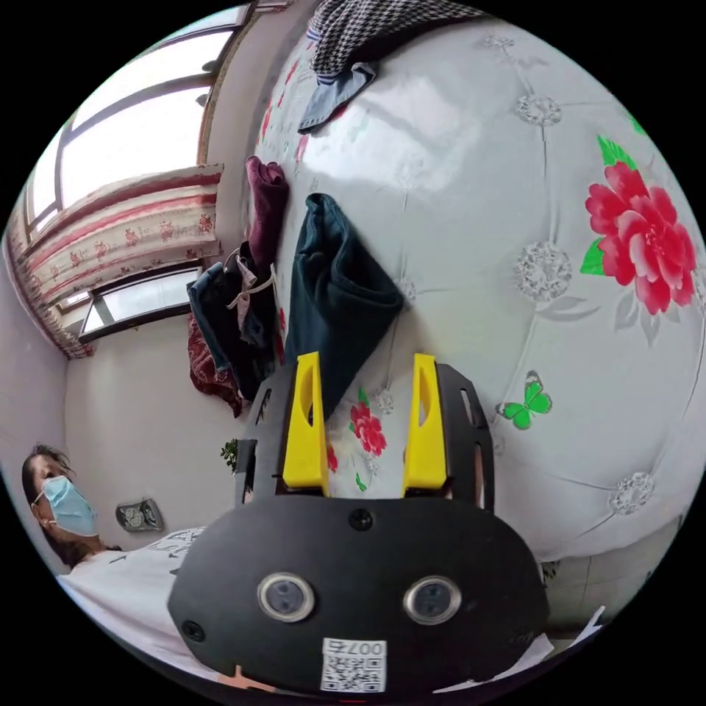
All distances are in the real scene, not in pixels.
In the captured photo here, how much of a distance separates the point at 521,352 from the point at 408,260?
11.7 cm

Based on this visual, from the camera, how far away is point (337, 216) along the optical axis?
22.3 cm

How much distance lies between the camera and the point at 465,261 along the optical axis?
0.401 ft

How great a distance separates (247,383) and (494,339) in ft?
3.68

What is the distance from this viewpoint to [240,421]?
1693 mm

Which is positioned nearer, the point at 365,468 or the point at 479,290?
the point at 479,290

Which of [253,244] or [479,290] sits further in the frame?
[253,244]

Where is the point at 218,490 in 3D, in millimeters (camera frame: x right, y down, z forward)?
(-1204, 1149, 1377)

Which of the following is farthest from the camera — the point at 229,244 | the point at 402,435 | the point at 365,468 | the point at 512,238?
the point at 229,244

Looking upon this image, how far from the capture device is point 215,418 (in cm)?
163.4

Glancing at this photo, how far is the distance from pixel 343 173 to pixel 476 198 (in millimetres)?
203

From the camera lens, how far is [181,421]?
1.45 m

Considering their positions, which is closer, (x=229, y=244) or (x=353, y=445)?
(x=353, y=445)

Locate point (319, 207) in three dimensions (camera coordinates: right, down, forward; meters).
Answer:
(-0.050, -0.215, 0.243)

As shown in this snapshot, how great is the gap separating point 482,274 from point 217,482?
2.16m

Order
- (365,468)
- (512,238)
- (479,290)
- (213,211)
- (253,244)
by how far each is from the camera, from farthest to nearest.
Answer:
(213,211) > (253,244) > (365,468) > (479,290) > (512,238)

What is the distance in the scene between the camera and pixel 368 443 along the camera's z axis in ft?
0.95

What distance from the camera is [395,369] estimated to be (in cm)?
20.9

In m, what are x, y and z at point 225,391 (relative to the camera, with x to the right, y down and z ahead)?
(-1.173, 0.279, 1.650)

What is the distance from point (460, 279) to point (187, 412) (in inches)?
86.59

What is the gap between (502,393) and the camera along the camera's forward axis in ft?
0.38

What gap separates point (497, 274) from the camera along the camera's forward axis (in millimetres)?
106

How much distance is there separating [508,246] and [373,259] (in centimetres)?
13.3
